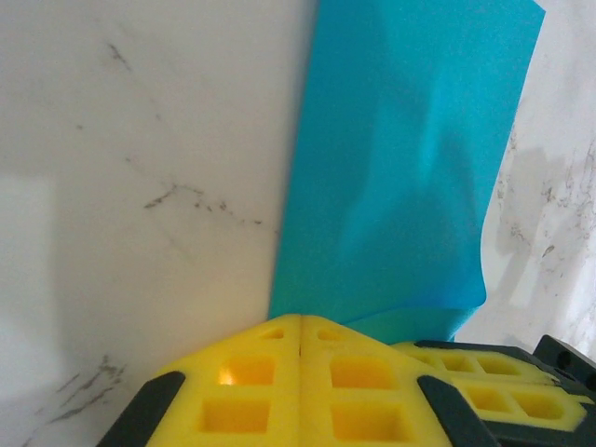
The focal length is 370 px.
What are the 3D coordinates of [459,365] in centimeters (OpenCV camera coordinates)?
(5.1, 4.5, 11.3)

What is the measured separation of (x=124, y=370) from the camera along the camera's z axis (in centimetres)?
6.8

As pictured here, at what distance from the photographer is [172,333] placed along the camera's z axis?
72mm

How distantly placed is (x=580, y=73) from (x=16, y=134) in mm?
204

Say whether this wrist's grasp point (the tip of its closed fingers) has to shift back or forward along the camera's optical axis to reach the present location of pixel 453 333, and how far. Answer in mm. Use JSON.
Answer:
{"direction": "forward", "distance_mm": 43}

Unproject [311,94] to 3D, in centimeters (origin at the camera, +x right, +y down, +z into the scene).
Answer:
(0.3, -2.6, 7.5)

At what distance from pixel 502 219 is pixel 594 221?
0.495ft

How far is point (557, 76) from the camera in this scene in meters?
0.145

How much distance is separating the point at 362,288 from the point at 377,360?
1.46 inches

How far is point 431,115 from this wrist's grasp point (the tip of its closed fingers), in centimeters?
7.0

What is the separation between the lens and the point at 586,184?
0.212 meters

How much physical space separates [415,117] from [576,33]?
0.104 metres

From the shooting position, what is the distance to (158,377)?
0.203 feet

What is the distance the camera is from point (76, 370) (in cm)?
6.2

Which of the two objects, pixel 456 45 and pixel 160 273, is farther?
pixel 456 45

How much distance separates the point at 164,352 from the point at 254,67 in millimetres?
57

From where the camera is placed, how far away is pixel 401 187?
10.3 cm

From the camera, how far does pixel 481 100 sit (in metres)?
0.116

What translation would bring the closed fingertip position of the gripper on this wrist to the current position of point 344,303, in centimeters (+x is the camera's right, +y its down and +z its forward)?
(1.2, -0.7, 0.6)

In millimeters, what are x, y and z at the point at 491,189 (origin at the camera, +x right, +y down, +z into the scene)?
(74, -12, 138)

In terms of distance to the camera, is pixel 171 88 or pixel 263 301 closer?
pixel 171 88

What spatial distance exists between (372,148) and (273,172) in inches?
1.16

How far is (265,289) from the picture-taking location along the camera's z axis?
83mm

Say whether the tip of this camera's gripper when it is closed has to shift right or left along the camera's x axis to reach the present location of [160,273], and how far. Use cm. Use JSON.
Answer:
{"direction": "left", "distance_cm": 2.6}

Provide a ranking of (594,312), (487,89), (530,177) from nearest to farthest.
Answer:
1. (487,89)
2. (530,177)
3. (594,312)

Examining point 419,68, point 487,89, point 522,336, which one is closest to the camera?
point 419,68

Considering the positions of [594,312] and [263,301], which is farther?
[594,312]
